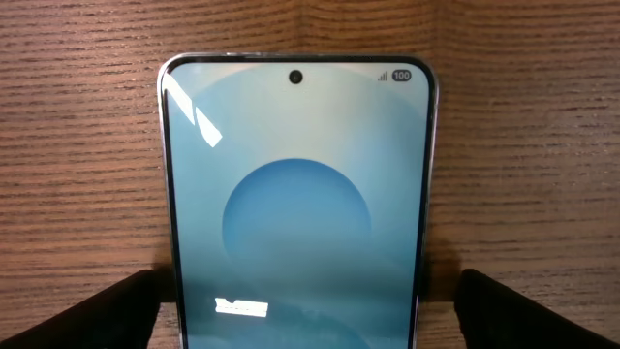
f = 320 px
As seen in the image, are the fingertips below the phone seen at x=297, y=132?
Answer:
Yes.
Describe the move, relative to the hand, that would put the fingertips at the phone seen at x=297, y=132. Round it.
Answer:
The phone seen at x=297, y=132 is 0cm to the left, 5cm up and 1cm forward.
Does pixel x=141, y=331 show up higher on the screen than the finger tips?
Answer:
No.
